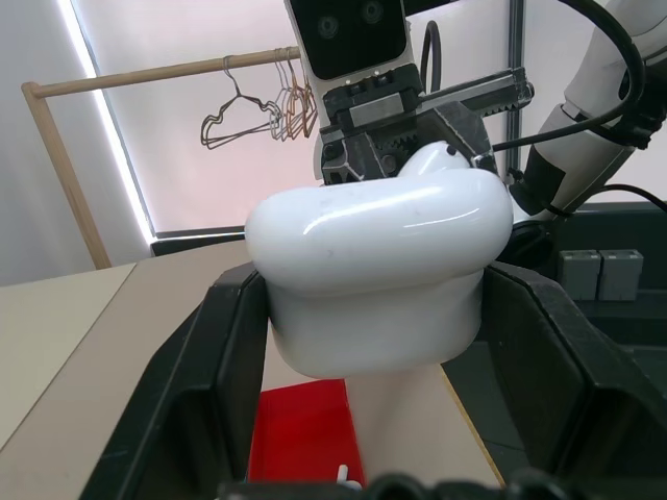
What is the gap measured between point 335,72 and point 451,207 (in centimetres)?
10.4

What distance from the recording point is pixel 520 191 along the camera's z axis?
0.346m

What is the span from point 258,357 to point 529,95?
5.04 inches

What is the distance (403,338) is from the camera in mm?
95

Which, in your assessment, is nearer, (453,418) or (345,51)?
(345,51)

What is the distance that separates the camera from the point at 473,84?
14.8cm

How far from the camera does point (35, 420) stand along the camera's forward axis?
14.54 inches

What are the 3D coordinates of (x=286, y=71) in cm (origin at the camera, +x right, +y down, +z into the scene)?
(-10.9, -42.9, 97.4)

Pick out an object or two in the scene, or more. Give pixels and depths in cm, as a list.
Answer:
- open white case (379,267): 8.0 cm

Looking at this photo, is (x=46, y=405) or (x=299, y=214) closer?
(x=299, y=214)

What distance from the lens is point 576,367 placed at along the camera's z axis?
0.062 metres

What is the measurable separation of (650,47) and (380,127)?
0.693ft

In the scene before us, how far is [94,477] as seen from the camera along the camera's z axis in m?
0.055

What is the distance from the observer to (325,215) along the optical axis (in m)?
0.079

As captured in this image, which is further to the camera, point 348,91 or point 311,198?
point 348,91

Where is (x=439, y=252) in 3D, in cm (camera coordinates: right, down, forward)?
(2.1, 0.0, 7.9)

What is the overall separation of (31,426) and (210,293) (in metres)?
0.400

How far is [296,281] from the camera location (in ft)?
0.266
